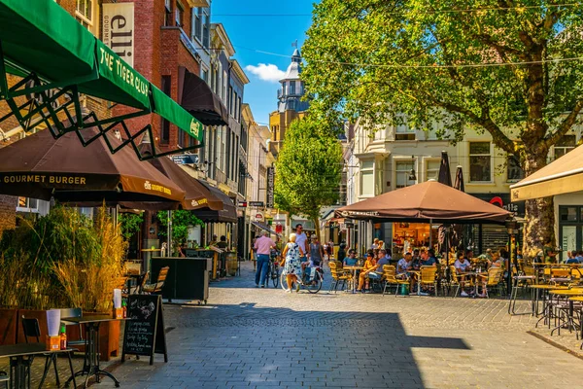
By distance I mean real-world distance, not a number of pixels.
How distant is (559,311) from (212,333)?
262 inches

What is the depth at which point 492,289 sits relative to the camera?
21.6m

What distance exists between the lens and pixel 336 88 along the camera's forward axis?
23766 millimetres

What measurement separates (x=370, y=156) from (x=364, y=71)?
63.5ft

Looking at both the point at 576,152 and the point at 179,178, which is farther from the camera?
the point at 179,178

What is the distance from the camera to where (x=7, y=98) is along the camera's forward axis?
5695 millimetres

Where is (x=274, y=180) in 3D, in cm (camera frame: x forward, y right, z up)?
(6875, -161, 134)

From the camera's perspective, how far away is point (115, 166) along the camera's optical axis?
34.3 feet

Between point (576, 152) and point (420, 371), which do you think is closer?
point (420, 371)

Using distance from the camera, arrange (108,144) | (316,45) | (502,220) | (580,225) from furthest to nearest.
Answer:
(580,225) > (316,45) > (502,220) > (108,144)

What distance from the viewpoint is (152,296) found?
9.20 m

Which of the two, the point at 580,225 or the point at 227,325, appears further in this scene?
the point at 580,225

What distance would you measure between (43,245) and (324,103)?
1609 cm

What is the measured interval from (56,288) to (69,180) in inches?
69.2

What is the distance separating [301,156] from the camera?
6091 centimetres

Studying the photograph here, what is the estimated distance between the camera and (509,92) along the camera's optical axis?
85.1 ft

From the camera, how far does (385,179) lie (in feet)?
138

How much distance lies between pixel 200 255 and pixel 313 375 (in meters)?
15.4

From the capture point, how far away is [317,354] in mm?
10055

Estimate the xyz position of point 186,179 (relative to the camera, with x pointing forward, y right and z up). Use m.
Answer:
(15.55, -2.26, 0.32)

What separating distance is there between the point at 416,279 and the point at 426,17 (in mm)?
7394

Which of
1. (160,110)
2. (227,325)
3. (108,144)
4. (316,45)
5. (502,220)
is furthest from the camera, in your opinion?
(316,45)

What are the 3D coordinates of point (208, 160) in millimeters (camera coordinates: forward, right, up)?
(35469, -4070, 1642)
